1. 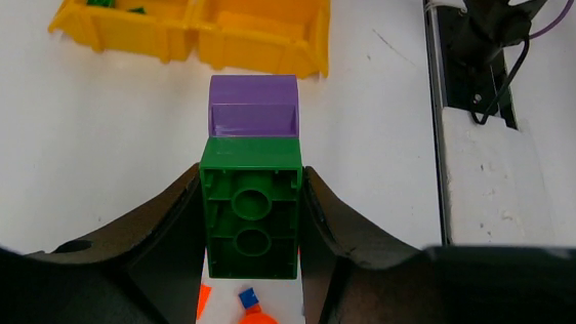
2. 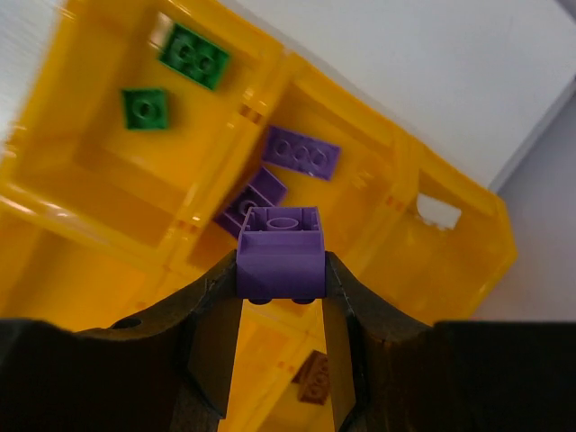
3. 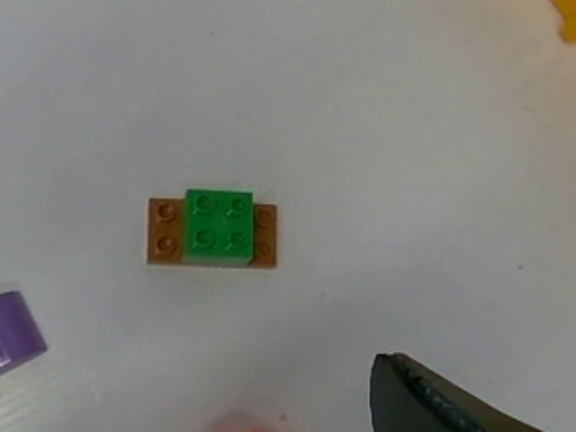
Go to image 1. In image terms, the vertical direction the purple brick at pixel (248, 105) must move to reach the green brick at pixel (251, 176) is down.
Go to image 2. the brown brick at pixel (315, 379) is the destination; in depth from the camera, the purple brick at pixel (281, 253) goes farther
